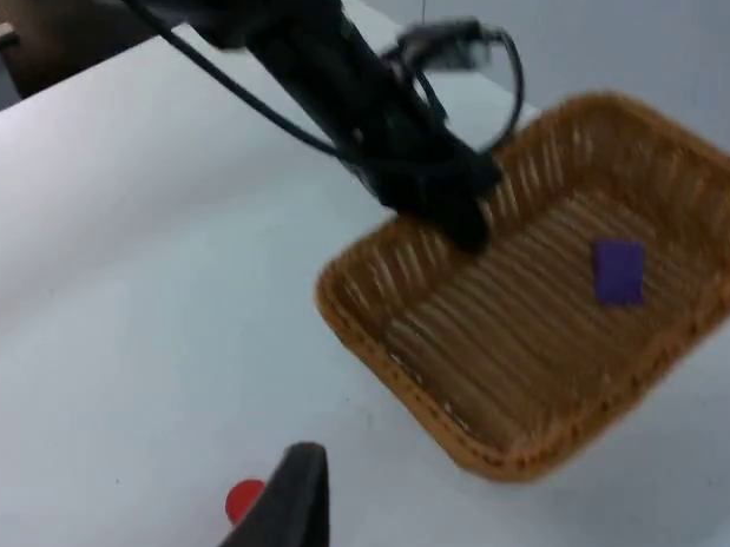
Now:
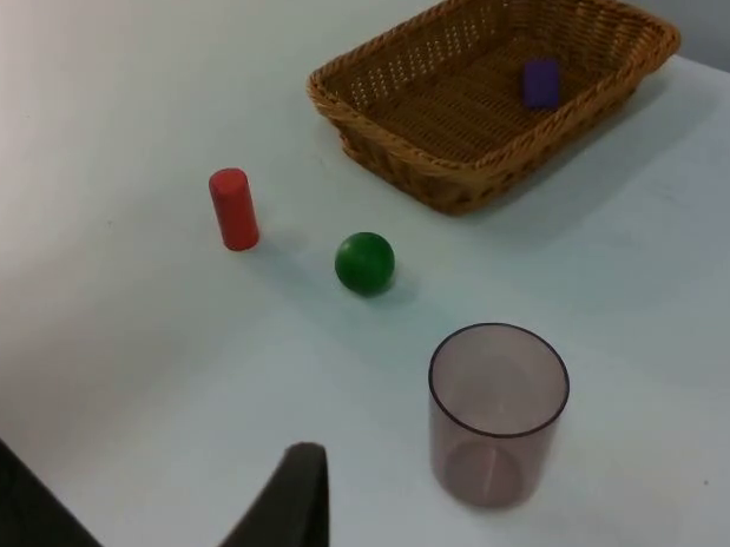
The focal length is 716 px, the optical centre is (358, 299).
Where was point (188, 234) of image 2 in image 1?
[204, 514]
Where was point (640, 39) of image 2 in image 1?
out of view
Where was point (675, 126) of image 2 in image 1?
out of view
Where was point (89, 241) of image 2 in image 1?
[93, 506]
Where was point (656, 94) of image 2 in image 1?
out of view
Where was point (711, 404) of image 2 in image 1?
out of view
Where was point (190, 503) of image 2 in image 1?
out of view
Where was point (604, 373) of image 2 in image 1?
out of view
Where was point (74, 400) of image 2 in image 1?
out of view
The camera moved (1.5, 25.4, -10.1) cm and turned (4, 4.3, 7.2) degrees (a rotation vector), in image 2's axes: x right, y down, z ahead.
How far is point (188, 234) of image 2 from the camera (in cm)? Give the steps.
Match in image 1: (204, 514)
Lens distortion: small
With the camera's turn undone = (204, 514) rotated by (-4, -4.3, -7.2) degrees = (175, 596)
Parallax in y = 596 - 234 = 362 px
Pixels from centre = 596 - 299 = 297 px
Depth = (focal length * move down - pixels from centre * move ahead) / parallax = (716 * 25.4 - 297 * (-10.1)) / 362 = (18186.4 - (-2999.7)) / 362 = 21186.1 / 362 = 58.5 cm
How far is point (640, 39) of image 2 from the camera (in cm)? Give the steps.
Match in image 1: out of view, so can't triangulate
Depth ≈ 65.8 cm
